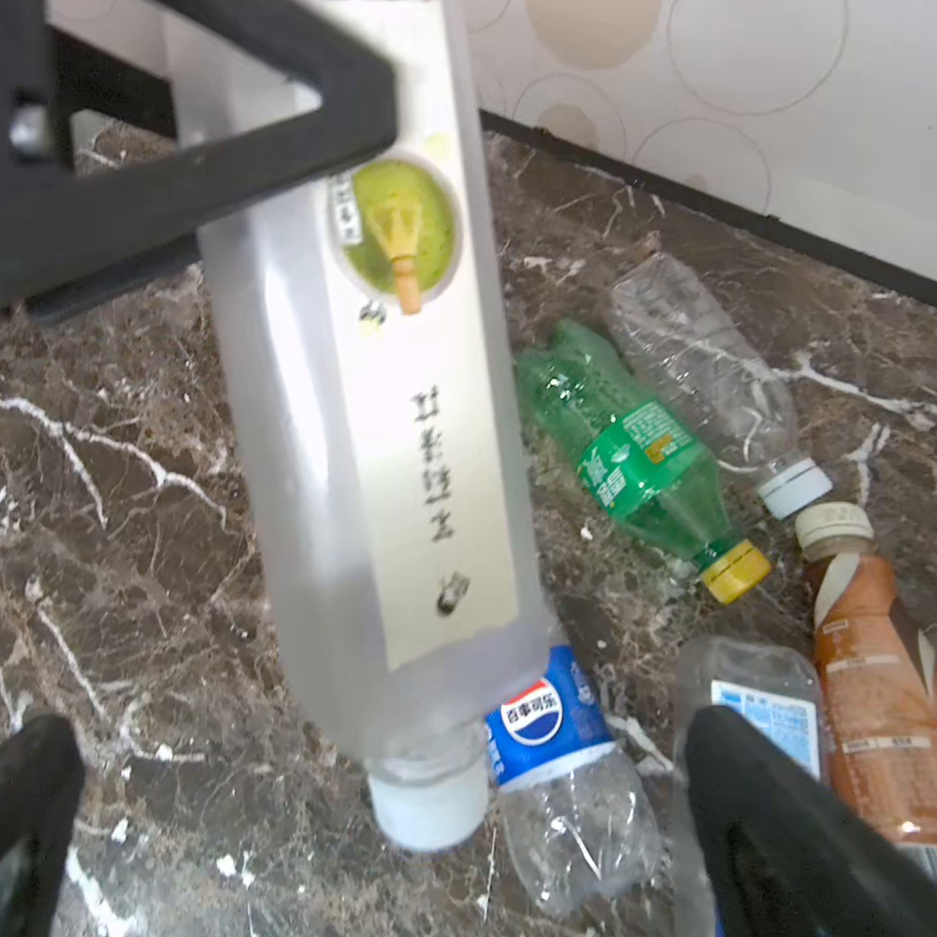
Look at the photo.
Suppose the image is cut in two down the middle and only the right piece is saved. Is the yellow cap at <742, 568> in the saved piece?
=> Yes
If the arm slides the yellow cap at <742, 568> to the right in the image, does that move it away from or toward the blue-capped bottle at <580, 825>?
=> Away from
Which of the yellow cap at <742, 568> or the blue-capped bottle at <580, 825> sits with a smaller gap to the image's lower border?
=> The blue-capped bottle
